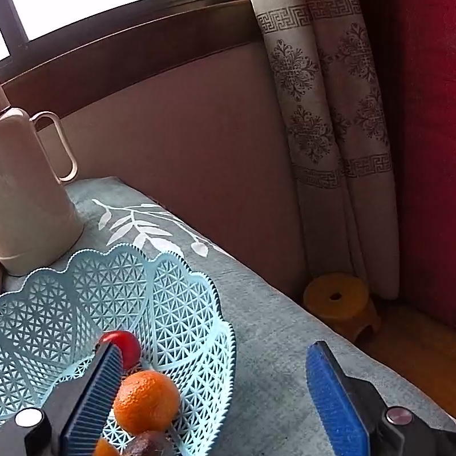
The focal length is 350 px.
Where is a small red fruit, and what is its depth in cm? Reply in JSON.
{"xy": [130, 350], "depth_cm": 22.4}
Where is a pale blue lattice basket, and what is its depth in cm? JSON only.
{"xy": [38, 339], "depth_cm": 25.4}
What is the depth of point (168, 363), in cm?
22.5
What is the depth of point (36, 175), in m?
0.358
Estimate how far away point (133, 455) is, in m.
0.137
